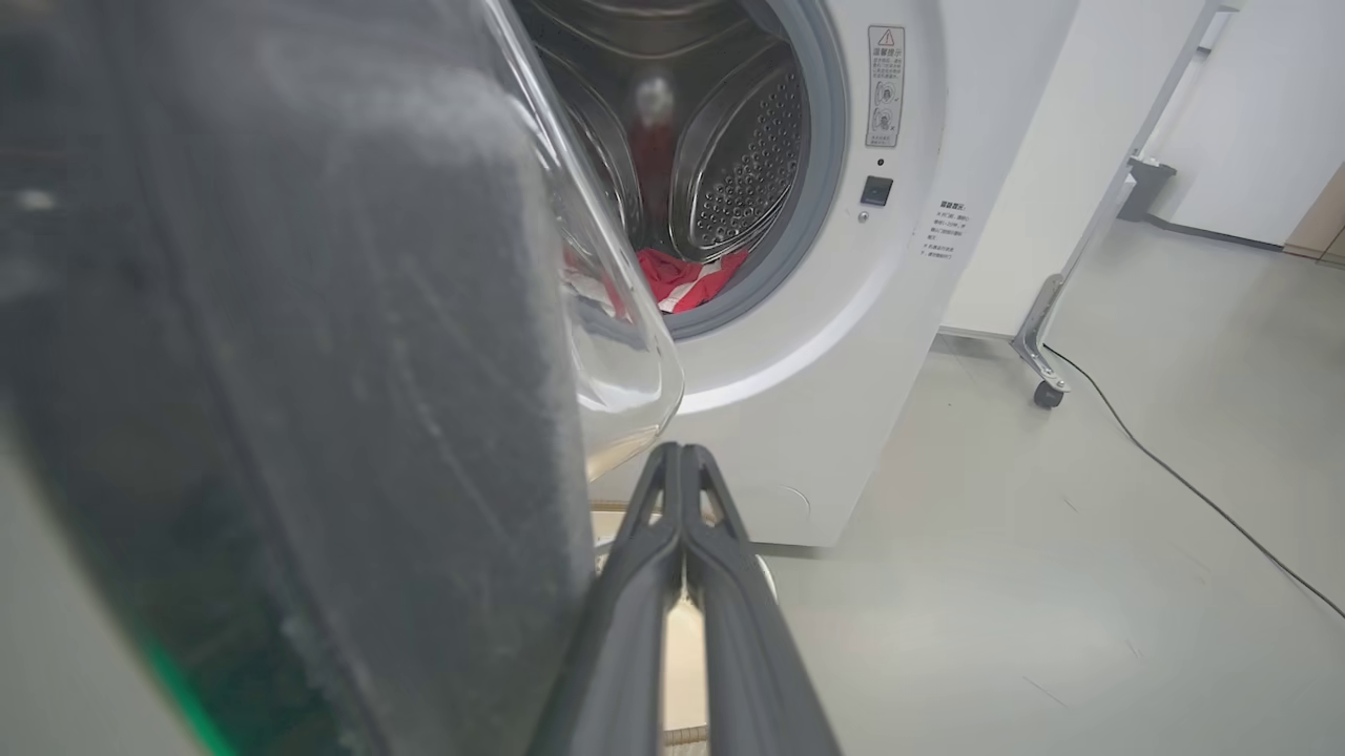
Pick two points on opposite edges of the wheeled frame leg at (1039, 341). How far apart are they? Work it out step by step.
Physical span ≈ 22.7 cm
Opposite edges: (1037, 295), (1042, 406)
Span in the image = √((1042 - 1037)² + (406 - 295)²) = 111 px
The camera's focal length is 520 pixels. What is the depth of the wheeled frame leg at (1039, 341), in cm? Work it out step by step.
Distance = focal length × physical span / span in the image = 520 × 22.7 / 111 = 106.3 cm
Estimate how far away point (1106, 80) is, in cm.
78.1
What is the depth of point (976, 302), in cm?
104.2
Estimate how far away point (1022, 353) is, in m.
1.054
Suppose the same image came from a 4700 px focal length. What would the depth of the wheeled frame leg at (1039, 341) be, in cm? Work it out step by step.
Distance = focal length × physical span / span in the image = 4700 × 22.7 / 111 = 961.2 cm
